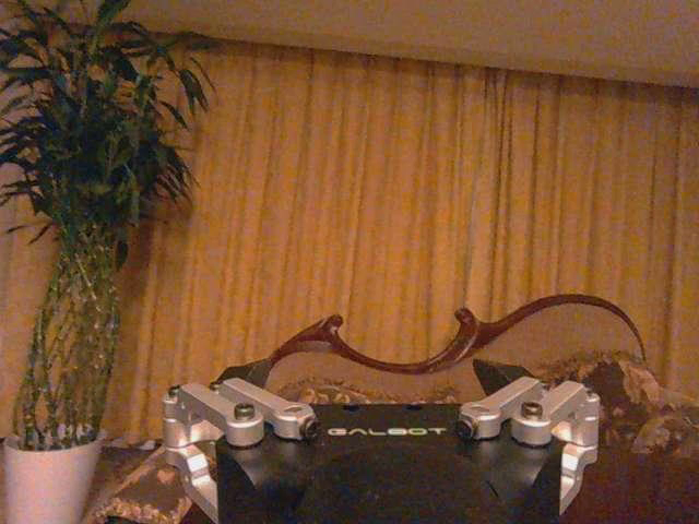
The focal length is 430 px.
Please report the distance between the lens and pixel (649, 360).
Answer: roughly 2.45 m
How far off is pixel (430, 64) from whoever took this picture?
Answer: roughly 2.45 m
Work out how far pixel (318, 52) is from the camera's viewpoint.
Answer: roughly 2.43 m
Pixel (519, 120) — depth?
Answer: roughly 2.46 m
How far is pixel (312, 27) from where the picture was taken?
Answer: roughly 2.15 m
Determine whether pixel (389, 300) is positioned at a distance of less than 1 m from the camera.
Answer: no
